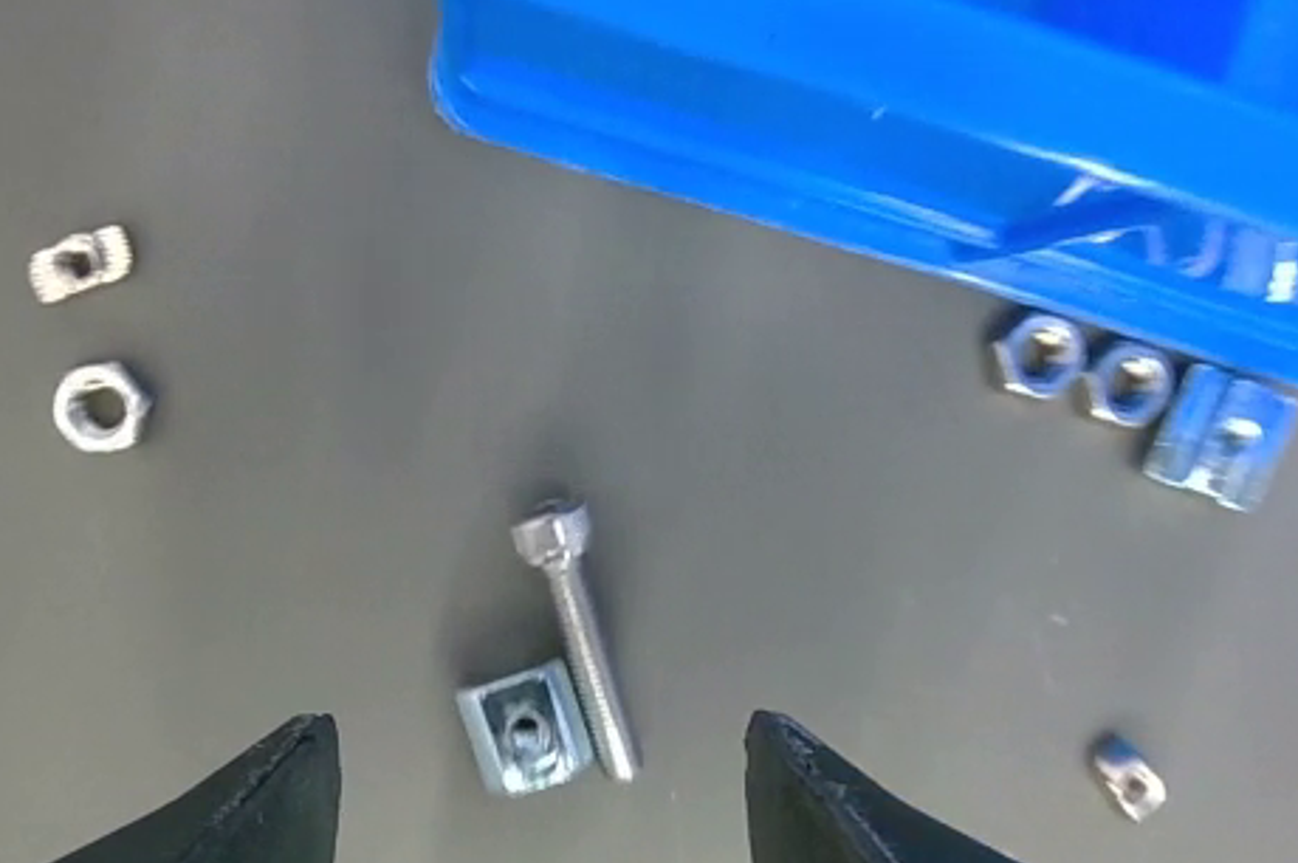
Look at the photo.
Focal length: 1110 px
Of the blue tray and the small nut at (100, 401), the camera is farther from the small nut.
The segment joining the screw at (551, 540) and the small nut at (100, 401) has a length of 7 centimetres.
